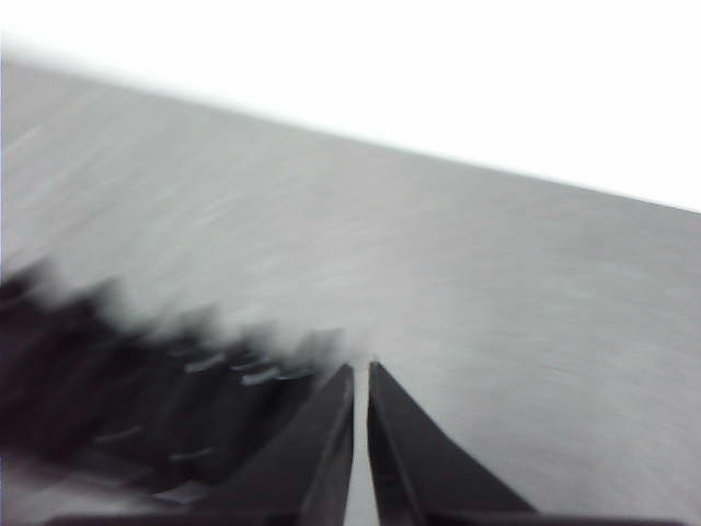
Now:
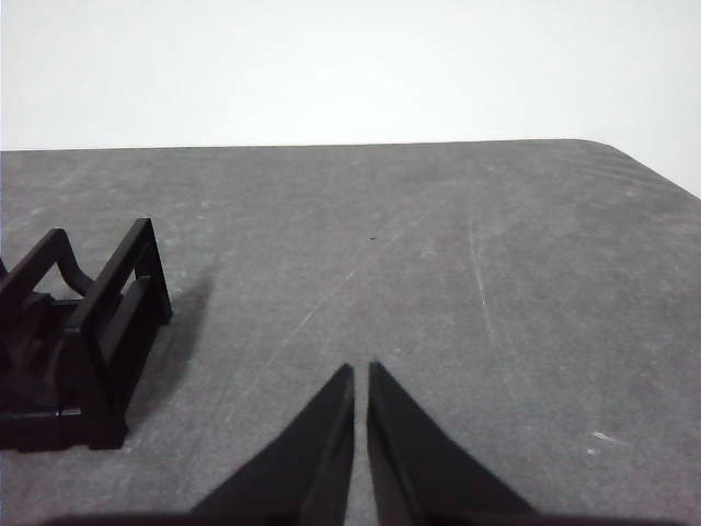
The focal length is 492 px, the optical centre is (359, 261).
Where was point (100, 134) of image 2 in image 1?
[280, 104]
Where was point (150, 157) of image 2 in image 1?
[321, 143]
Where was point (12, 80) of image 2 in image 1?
[213, 37]
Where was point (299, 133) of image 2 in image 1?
[469, 150]
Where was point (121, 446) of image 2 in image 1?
out of view
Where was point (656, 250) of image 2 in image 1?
out of view
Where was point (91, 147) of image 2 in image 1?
[269, 114]
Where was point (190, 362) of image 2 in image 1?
hidden
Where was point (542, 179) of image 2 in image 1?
out of view
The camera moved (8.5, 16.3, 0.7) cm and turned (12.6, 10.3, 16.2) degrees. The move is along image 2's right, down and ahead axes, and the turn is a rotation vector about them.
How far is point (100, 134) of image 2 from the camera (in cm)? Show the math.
Same point in image 1: (280, 104)
Lens distortion: small
With the camera's turn undone = (280, 104) rotated by (-12.6, -10.3, -16.2) degrees = (165, 252)
Parallax in y = 252 − 134 = 118 px
Pixels from centre = 252 − 261 = -9 px
Depth = (focal length × move down − pixels from centre × move ahead) ÷ parallax = (492 × 16.3 − (-9) × 0.7) ÷ 118 = (8019.6 − (-6.3)) ÷ 118 = 8025.9 ÷ 118 = 68.0 cm
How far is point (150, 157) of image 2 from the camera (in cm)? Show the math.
Same point in image 1: (321, 143)
Lens distortion: small
With the camera's turn undone = (321, 143) rotated by (-12.6, -10.3, -16.2) degrees = (216, 278)
Parallax in y = 278 − 157 = 121 px
Pixels from centre = 278 − 261 = 17 px
Depth = (focal length × move down − pixels from centre × move ahead) ÷ parallax = (492 × 16.3 − 17 × 0.7) ÷ 121 = (8019.6 − 11.9) ÷ 121 = 8007.7 ÷ 121 = 66.2 cm
